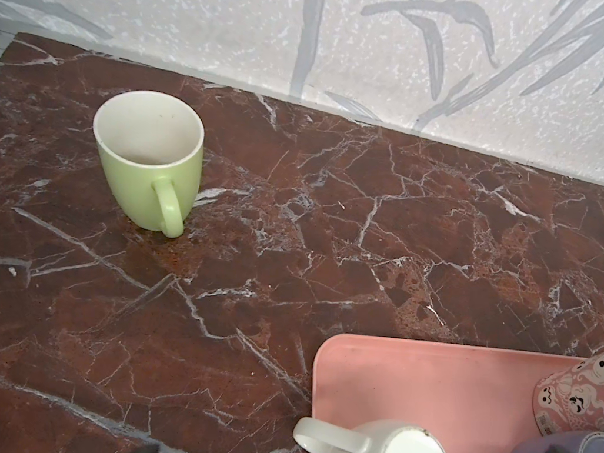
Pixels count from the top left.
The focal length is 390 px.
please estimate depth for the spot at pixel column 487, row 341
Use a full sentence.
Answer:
Along the camera's viewing axis, the spot at pixel column 487, row 341 is 17.1 inches out.
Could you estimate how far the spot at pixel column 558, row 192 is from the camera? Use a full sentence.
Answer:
From the lens, the spot at pixel column 558, row 192 is about 24.6 inches away.
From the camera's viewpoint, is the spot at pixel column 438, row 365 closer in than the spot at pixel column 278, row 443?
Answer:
nope
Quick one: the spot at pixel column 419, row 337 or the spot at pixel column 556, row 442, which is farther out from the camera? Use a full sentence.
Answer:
As for the spot at pixel column 556, row 442 and the spot at pixel column 419, row 337, the farther away is the spot at pixel column 419, row 337.
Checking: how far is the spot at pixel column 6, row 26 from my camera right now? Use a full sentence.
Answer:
The spot at pixel column 6, row 26 sits 21.5 inches from the camera.
